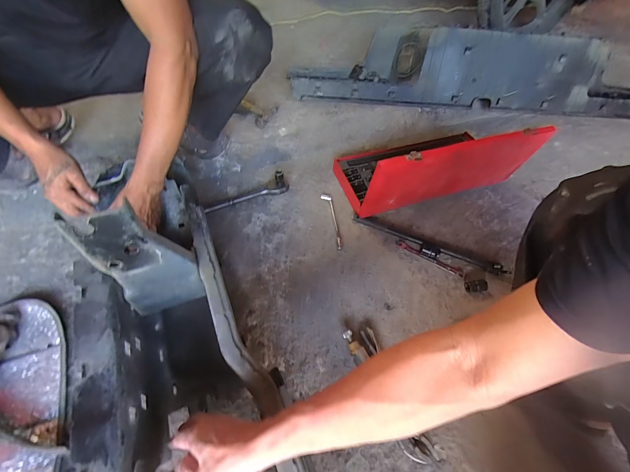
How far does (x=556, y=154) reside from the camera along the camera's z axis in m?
0.968

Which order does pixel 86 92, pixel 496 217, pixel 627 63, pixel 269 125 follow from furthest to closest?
1. pixel 627 63
2. pixel 269 125
3. pixel 496 217
4. pixel 86 92

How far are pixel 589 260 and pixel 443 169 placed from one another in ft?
1.574

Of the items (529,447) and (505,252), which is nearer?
(529,447)

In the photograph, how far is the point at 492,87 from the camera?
3.257 feet

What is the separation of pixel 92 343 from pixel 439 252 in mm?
654

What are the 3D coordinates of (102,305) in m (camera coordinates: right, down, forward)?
(-0.312, 0.102, 0.431)

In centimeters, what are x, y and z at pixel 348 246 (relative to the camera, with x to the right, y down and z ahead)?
(7.9, 2.4, 69.1)

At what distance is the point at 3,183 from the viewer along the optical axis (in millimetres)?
666

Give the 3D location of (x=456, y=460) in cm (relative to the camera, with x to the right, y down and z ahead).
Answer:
(22.4, 35.4, 46.4)

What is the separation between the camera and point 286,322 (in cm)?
58.3

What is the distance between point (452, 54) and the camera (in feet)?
3.065

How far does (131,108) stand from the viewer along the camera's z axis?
0.855 metres

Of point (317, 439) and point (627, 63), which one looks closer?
point (317, 439)

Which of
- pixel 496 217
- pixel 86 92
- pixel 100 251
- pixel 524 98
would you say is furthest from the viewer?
pixel 524 98

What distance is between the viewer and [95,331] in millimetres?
411

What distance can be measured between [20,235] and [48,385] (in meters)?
0.378

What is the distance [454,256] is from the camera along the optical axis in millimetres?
677

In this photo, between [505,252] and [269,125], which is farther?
[269,125]

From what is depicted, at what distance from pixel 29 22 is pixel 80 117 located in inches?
16.29

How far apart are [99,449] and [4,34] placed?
0.656 m

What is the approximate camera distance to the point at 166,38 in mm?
442

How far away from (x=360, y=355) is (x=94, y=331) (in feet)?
1.357
